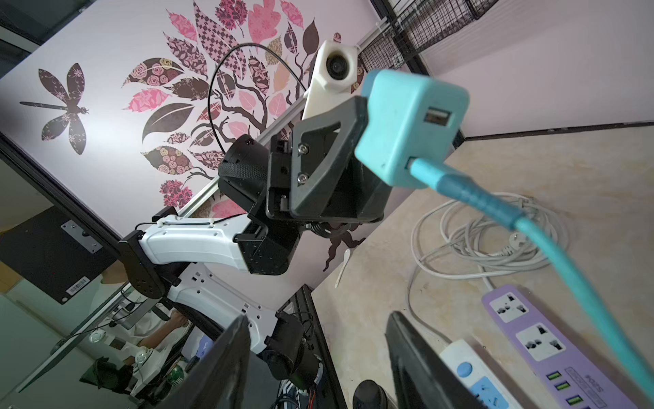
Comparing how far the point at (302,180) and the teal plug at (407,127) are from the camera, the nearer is the teal plug at (407,127).
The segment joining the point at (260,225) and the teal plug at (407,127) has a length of 22.4 cm.
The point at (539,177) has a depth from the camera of 47.4 cm.
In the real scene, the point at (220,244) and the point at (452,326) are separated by 38.8 cm, point to point.
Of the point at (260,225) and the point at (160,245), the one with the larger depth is the point at (160,245).
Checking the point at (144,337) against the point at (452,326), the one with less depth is the point at (452,326).
